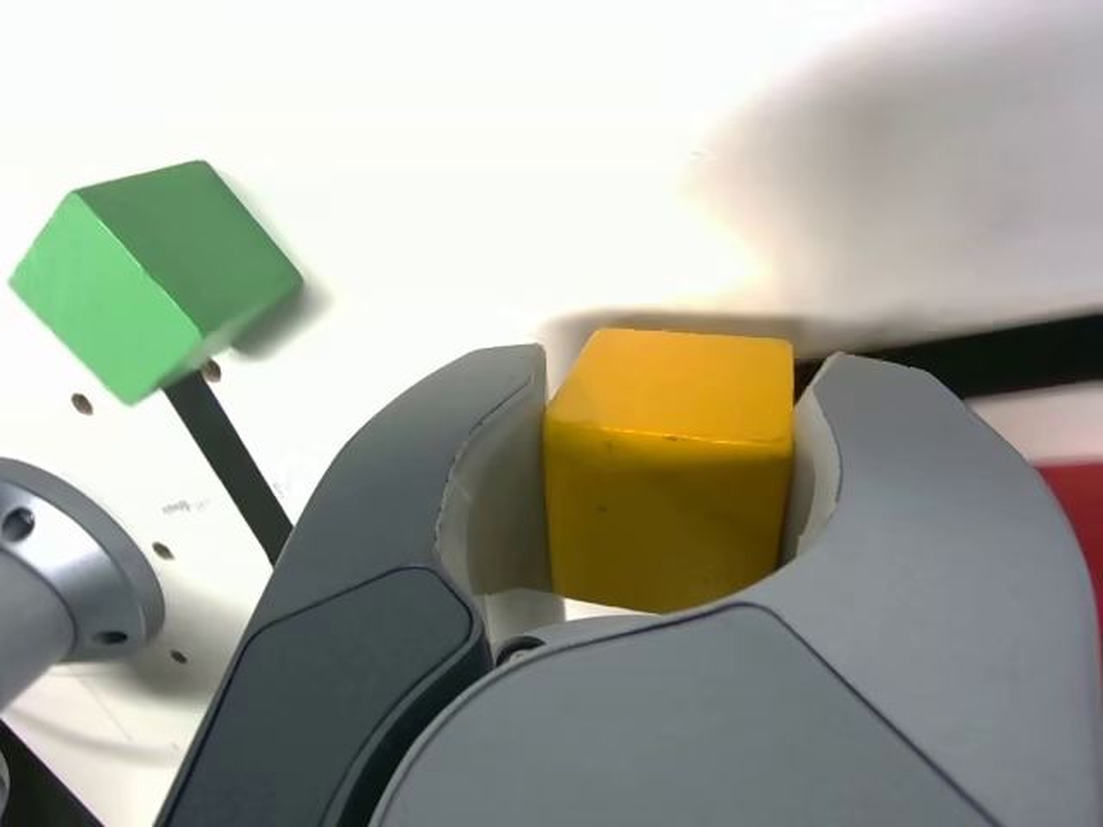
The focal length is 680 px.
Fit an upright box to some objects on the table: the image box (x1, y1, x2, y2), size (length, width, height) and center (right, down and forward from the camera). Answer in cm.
1. green cube: [10, 162, 302, 403]; [4.2, 3.8, 4.1]; [-9.6, -3.4, 17.0] cm

